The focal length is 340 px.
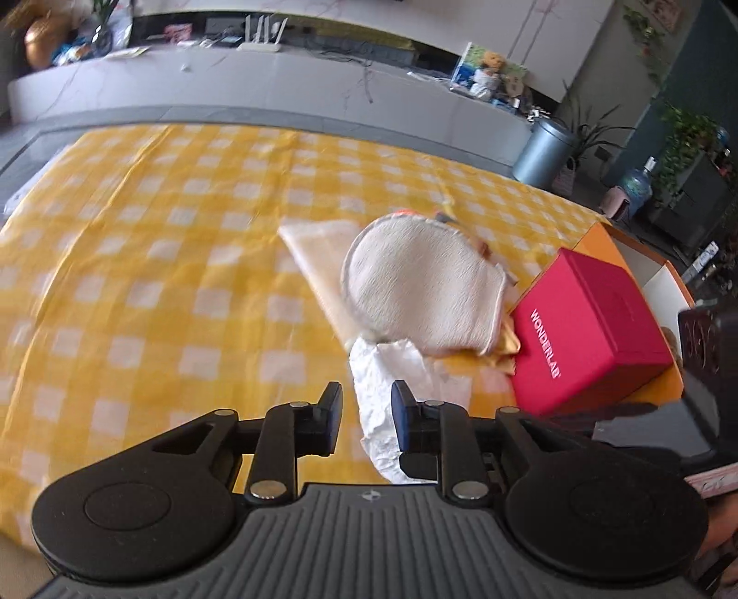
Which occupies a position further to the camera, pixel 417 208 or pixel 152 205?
pixel 417 208

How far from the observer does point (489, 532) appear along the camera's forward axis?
0.160 ft

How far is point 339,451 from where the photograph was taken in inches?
9.01

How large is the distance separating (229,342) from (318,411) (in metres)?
0.173

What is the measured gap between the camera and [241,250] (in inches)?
12.34

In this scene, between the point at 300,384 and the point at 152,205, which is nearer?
the point at 300,384

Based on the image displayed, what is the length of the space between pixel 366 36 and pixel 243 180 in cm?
161.8

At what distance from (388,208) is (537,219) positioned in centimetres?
29.9

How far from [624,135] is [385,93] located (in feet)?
6.207

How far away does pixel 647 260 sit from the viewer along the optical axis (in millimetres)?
406

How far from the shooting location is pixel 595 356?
0.217m

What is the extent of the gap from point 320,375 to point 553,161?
1838 mm

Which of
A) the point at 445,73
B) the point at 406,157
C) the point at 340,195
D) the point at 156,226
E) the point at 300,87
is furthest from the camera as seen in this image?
the point at 445,73

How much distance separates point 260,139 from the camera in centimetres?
45.4

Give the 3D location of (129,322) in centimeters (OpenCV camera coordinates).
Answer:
(-20.0, 1.2, 23.4)

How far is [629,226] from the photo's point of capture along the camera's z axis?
2.065 meters

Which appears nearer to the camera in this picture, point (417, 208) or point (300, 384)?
point (300, 384)

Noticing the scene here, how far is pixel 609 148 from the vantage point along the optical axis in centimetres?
196.1

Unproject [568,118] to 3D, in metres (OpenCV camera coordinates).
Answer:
(1.306, -1.255, 1.756)

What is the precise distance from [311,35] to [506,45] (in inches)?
41.95

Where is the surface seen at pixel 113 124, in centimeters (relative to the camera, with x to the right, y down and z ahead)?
(-121.8, -86.8, 111.2)

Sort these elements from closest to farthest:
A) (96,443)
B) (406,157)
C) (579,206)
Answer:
(96,443), (406,157), (579,206)

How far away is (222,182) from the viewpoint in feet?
1.222
